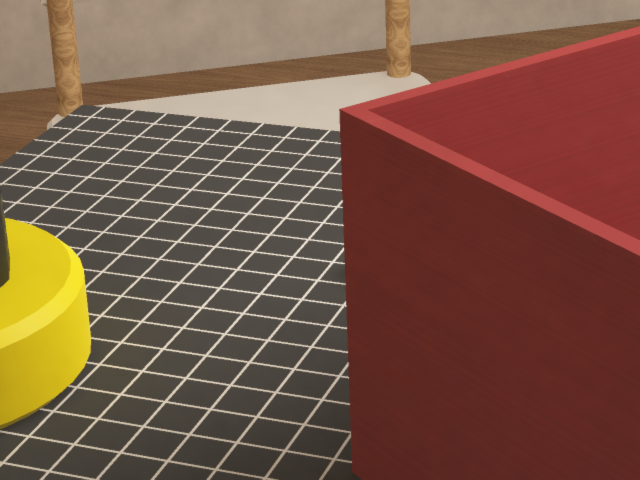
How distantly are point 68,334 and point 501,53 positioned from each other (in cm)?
293.8

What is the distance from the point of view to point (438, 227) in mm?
461

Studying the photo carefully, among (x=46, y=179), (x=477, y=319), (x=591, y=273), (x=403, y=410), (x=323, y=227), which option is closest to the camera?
(x=591, y=273)

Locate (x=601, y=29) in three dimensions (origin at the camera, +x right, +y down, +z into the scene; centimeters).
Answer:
(57.9, -43.3, 356.8)

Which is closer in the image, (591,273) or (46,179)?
(591,273)

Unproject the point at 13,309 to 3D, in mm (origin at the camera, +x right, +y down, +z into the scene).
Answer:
(-101, 23, 570)

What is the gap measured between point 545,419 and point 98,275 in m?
0.27

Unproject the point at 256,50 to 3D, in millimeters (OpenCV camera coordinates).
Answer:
(-126, -376, 3448)

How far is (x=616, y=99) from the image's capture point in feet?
1.77

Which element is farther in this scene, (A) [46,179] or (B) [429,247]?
(A) [46,179]

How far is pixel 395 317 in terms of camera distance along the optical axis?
49.1 cm

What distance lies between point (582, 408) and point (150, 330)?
9.29 inches

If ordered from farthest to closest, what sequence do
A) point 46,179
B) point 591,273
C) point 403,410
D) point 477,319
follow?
point 46,179
point 403,410
point 477,319
point 591,273

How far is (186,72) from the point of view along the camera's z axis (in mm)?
3426

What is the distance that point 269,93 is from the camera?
1.97 meters

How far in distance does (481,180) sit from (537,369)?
0.164 ft

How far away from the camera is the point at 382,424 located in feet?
1.69

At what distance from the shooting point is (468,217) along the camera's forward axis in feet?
1.47

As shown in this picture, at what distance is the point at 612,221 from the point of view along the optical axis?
55.7 centimetres

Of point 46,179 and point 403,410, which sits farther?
point 46,179

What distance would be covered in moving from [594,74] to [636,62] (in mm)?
17

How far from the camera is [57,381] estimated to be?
57.9 cm

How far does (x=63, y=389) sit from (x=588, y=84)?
20.1 cm
